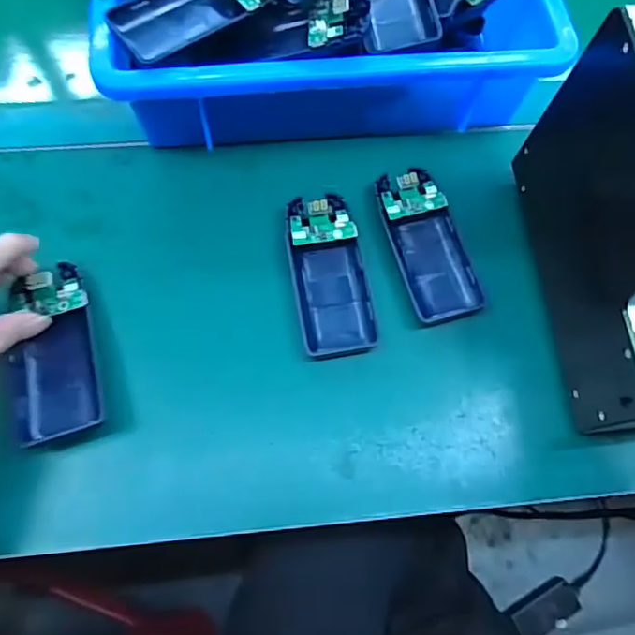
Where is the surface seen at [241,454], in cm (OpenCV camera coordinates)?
(-4.3, 7.6, 32.8)

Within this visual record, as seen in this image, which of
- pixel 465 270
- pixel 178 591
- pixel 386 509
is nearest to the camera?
pixel 386 509

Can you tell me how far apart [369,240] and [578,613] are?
3.106 feet

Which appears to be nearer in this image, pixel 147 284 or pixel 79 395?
pixel 79 395

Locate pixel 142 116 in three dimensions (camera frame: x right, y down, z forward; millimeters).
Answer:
(-112, -129, 356)

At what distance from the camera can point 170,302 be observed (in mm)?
355

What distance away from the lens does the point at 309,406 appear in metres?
0.338

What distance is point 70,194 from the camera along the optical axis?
0.372 m

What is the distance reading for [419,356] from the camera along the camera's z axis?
0.340 meters

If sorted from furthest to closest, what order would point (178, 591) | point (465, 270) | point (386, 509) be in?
1. point (178, 591)
2. point (465, 270)
3. point (386, 509)

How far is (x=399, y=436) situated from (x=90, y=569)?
831 millimetres

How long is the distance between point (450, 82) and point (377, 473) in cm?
24.0

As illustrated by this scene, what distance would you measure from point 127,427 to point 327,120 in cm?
23.3

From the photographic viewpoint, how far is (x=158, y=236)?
36.8 cm

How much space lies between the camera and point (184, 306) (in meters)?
0.356

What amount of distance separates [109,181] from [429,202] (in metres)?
0.213

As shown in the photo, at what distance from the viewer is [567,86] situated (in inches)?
11.71

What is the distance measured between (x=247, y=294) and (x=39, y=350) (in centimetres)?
12.2

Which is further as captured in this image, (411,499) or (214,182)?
(214,182)

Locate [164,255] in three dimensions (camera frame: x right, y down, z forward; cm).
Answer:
(-9.8, -4.1, 36.5)

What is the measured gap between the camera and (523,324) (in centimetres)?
34.9

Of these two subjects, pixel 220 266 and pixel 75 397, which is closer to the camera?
pixel 75 397

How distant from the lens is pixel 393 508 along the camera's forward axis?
1.052 feet
